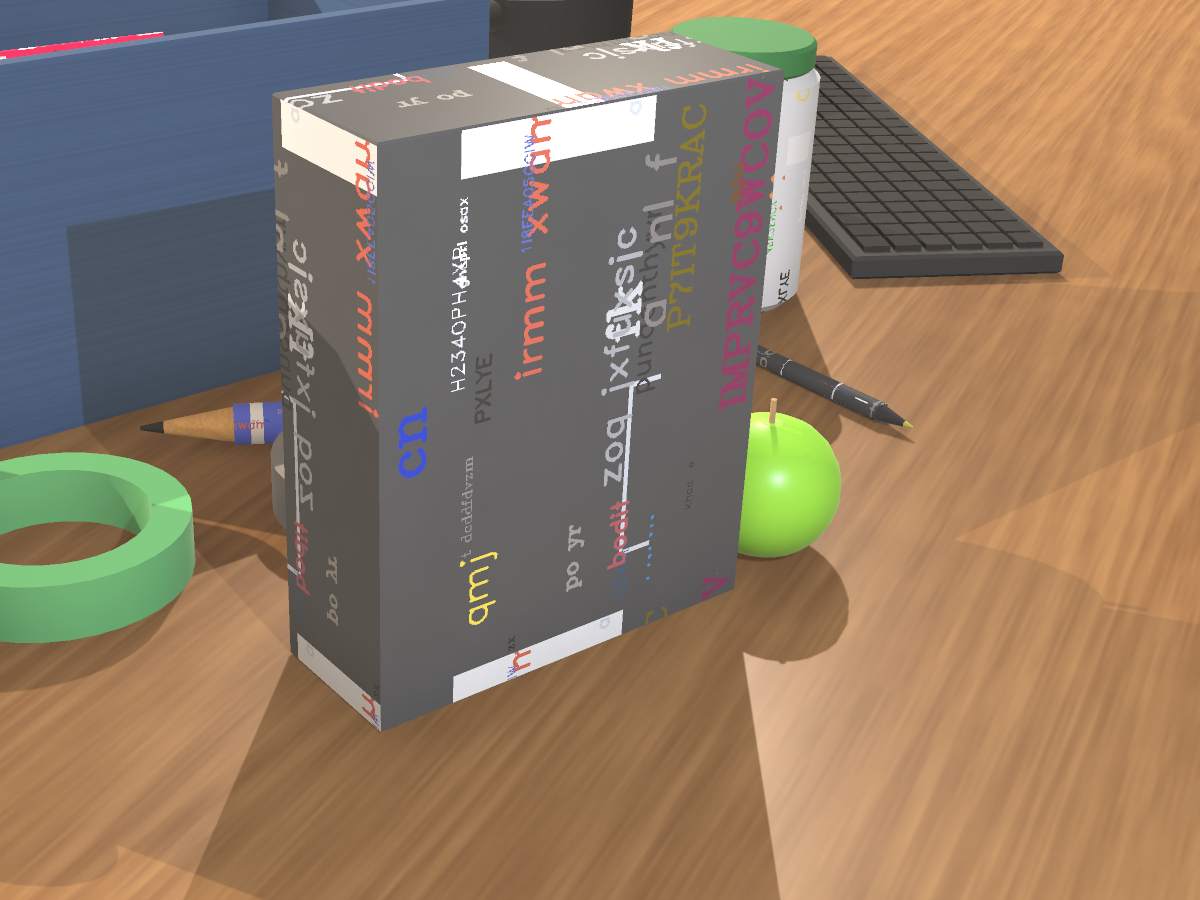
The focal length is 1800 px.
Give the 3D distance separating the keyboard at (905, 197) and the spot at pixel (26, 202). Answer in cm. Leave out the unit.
56.6
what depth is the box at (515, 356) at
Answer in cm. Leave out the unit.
59.6
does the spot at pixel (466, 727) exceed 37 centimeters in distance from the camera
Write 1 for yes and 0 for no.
1
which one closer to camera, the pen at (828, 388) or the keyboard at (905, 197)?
pen
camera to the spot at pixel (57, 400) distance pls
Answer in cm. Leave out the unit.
80.7
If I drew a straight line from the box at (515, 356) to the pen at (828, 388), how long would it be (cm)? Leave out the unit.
31.7
